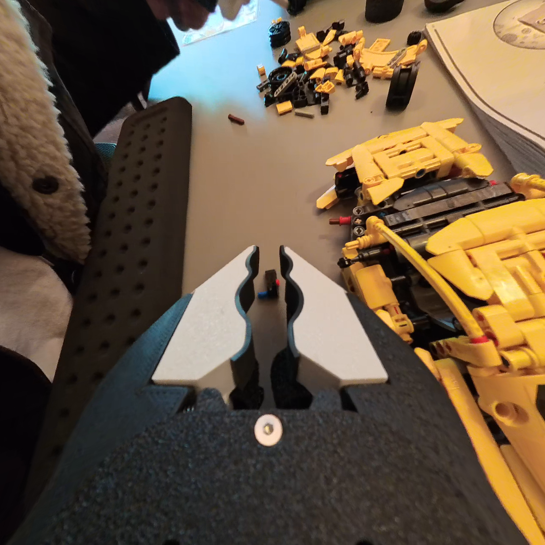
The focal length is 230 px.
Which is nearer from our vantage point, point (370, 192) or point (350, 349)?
point (350, 349)

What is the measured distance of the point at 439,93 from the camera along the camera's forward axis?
221 mm

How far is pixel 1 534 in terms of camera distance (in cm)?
13.7

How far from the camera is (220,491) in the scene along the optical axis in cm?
4.1

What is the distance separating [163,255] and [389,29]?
372 mm

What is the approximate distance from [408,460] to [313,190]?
201 mm

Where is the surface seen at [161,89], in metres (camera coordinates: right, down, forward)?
(-0.169, -0.279, 0.348)

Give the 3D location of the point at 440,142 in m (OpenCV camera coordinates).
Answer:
(0.113, -0.088, 0.153)

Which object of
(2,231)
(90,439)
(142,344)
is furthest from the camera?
(2,231)

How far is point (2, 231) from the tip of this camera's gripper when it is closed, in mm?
197

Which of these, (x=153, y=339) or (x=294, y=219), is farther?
(x=294, y=219)

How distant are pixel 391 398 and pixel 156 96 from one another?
0.46 m

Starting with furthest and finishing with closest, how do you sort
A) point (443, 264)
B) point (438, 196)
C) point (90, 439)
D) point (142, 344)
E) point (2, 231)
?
1. point (2, 231)
2. point (438, 196)
3. point (443, 264)
4. point (142, 344)
5. point (90, 439)

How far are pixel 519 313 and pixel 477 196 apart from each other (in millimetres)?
77

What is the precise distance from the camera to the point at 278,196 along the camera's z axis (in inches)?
8.56

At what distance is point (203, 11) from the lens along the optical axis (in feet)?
0.90

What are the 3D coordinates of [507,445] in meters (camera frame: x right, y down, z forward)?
(0.087, 0.064, 0.085)

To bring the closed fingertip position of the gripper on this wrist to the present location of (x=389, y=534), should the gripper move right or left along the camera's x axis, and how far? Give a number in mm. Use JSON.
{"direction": "right", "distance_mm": 20}

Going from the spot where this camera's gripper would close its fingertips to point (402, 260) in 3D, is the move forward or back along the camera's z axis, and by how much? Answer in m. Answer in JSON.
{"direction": "back", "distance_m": 0.026}

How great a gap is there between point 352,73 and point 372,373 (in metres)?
0.31

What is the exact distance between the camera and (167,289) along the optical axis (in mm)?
188

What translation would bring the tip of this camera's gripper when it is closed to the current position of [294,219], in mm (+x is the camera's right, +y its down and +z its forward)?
(20, -32, 51)

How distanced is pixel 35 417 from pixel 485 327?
0.28m

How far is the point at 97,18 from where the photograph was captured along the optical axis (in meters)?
0.27

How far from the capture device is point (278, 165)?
233 mm

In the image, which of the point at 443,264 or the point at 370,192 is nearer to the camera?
the point at 443,264

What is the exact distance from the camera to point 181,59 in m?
0.37
